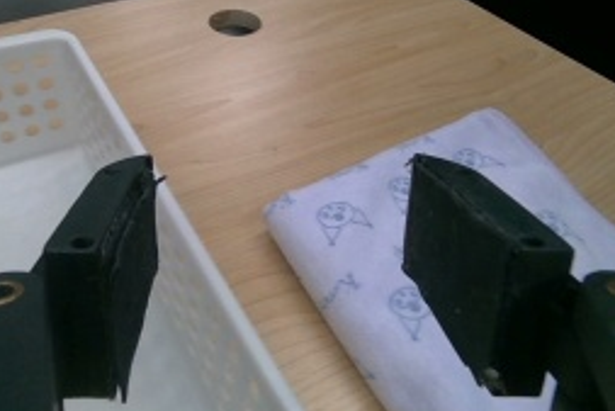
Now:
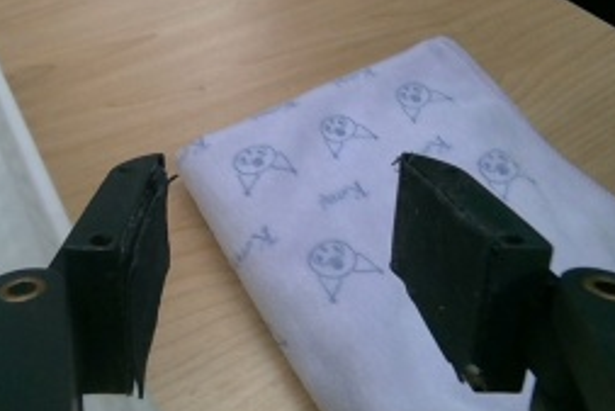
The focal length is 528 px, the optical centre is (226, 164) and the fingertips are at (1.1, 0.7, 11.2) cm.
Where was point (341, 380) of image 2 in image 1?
[426, 408]
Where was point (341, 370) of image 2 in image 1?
[426, 400]
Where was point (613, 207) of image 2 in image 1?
out of view
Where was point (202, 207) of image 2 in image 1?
[289, 255]
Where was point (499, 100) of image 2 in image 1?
[545, 166]
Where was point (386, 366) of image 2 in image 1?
[467, 397]
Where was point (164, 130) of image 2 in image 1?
[246, 185]
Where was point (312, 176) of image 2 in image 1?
[386, 230]
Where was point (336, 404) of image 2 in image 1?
out of view
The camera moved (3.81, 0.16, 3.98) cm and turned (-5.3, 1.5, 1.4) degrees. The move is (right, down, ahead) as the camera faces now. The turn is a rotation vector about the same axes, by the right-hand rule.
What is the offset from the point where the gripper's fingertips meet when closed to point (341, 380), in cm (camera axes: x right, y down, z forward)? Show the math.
Same point in image 1: (426, 408)
Lens distortion: small
With the camera's turn undone = (426, 408) rotated by (5.3, -1.5, -1.4) degrees = (408, 345)
Parallax in x = 408 - 341 = 67 px
Pixels from centre = 408 - 226 = 182 px
Depth = (focal length · move right - pixels from centre · move ahead) / parallax = (528 · 3.81 - 182 · 3.98) / 67 = (2011.68 - 724.36) / 67 = 1287.32 / 67 = 19.2 cm
Right of the camera = (x - centre x) · depth / focal length = (341 - 226) · 19.2 / 528 = 4.2 cm
Down from the camera = (y - centre y) · depth / focal length = (380 - 164) · 19.2 / 528 = 7.9 cm
Offset = (right, down, depth) - fingertips = (4.2, 7.9, 19.2) - (1.1, 0.7, 11.2) = (3.1, 7.2, 8.0) cm
Is that point where the fingertips would close? no
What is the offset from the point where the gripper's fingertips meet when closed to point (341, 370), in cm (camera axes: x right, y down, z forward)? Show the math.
Same point in image 1: (426, 400)
Lens distortion: small
With the camera's turn undone = (426, 400) rotated by (5.3, -1.5, -1.4) degrees = (409, 337)
Parallax in x = 409 - 341 = 68 px
Pixels from centre = 409 - 226 = 183 px
Depth = (focal length · move right - pixels from centre · move ahead) / parallax = (528 · 3.81 - 183 · 3.98) / 68 = (2011.68 - 728.34) / 68 = 1283.34 / 68 = 18.9 cm
Right of the camera = (x - centre x) · depth / focal length = (341 - 226) · 18.9 / 528 = 4.1 cm
Down from the camera = (y - centre y) · depth / focal length = (370 - 164) · 18.9 / 528 = 7.4 cm
Offset = (right, down, depth) - fingertips = (4.1, 7.4, 18.9) - (1.1, 0.7, 11.2) = (3.0, 6.7, 7.7) cm
Is that point where the fingertips would close? no
